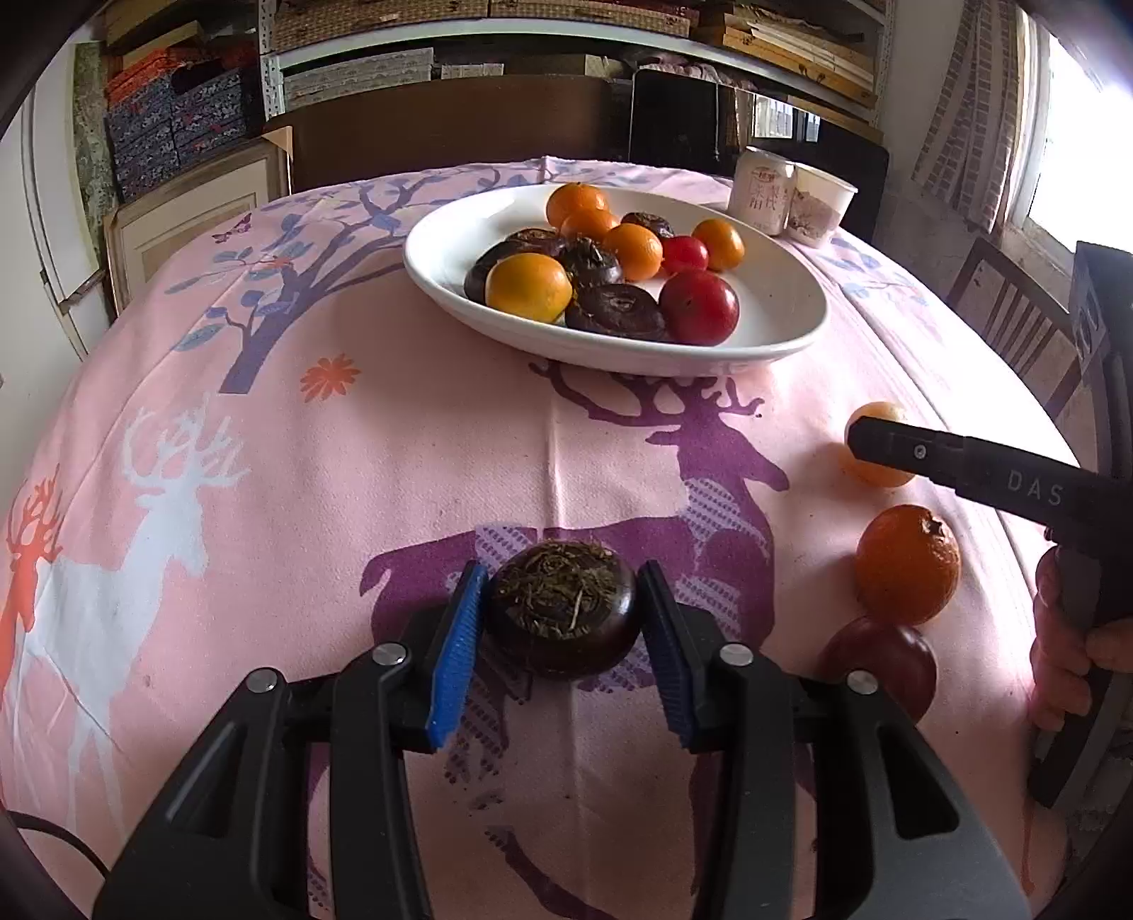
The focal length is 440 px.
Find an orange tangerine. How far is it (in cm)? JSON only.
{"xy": [906, 562], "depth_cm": 10.5}
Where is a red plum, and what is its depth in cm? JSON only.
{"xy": [881, 662], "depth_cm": 8.9}
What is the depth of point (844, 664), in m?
0.098
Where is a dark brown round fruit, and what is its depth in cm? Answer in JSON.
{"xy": [560, 619], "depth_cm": 10.0}
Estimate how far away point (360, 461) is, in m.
0.157
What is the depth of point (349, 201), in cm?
36.8
